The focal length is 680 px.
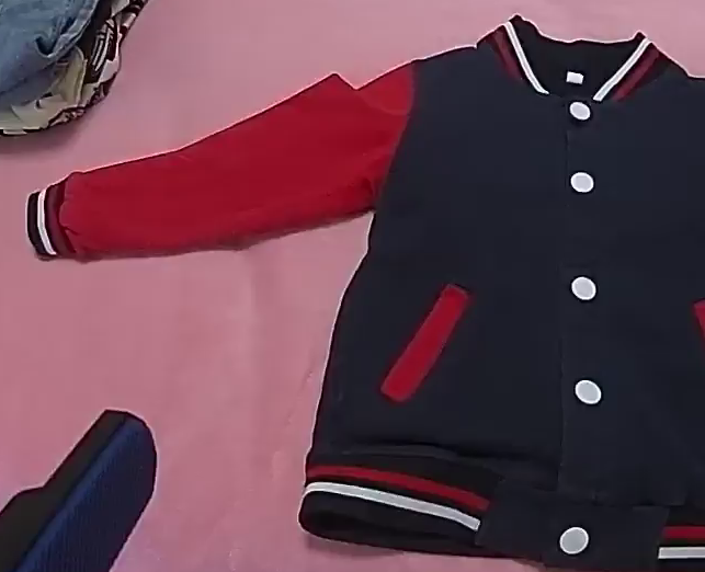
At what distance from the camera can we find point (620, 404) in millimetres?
377

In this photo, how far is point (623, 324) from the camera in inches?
15.87

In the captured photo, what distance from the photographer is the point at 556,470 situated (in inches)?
14.42

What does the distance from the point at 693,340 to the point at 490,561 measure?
0.188 m

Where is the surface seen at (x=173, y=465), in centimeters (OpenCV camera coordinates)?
(-12.4, 12.2, 44.3)

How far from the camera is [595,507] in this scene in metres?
0.352

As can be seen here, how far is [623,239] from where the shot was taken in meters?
0.430

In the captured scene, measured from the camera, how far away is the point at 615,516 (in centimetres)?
34.8

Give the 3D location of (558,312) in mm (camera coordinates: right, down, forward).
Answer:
(129, 17, 414)

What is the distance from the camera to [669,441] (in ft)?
1.180

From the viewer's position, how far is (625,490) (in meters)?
0.353

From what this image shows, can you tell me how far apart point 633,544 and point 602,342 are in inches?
5.01
